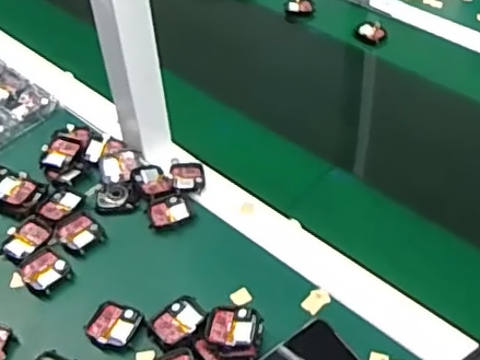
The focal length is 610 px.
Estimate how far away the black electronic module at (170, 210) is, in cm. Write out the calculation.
Endpoints: (146, 213), (194, 213)
Real size ≈ 4.9 cm
Apparent size = 194 - 146 = 48 px
Depth = focal length · real size / apparent size = 610 · 4.9 / 48 = 62.3 cm
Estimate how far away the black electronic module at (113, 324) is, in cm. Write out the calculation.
Endpoints: (128, 305), (100, 349)
Real size ≈ 4.5 cm
Apparent size = √((128 - 100)² + (349 - 305)²) = 52 px
Depth = focal length · real size / apparent size = 610 · 4.5 / 52 = 52.8 cm
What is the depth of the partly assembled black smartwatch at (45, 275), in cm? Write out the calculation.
Endpoints: (25, 287), (65, 257)
Real size ≈ 4.7 cm
Apparent size = √((65 - 25)² + (287 - 257)²) = 50 px
Depth = focal length · real size / apparent size = 610 · 4.7 / 50 = 57.3 cm
